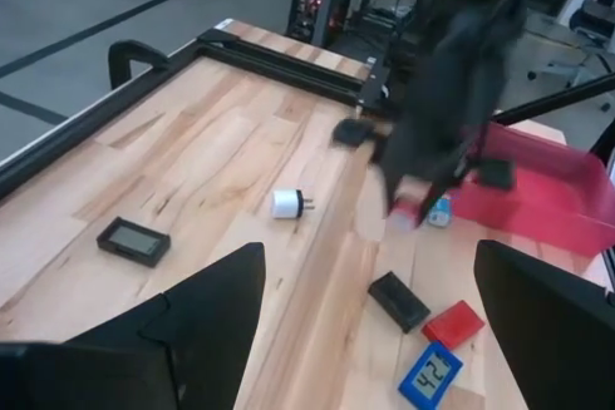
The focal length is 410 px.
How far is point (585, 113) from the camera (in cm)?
299.5
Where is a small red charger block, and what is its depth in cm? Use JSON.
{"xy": [454, 326], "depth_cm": 42.8}
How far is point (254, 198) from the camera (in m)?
0.521
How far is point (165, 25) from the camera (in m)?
2.804
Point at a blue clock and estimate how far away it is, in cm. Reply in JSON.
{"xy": [432, 374], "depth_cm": 38.7}
